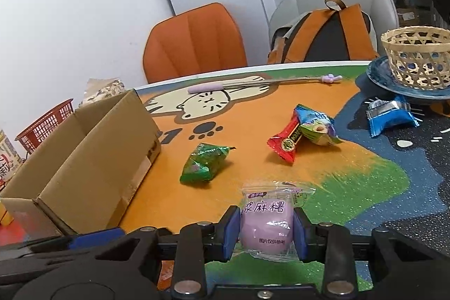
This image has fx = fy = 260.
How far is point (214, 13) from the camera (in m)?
1.021
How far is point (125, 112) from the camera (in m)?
0.284
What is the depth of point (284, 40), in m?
0.764
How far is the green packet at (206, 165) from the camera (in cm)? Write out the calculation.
Physical span ≈ 3.6 cm
Opposite edges: (189, 156), (218, 172)
Apparent span = √((218 − 189)² + (172 − 156)²) = 33 px
Depth = focal length × physical span ÷ apparent span = 260 × 3.6 ÷ 33 = 28.4 cm
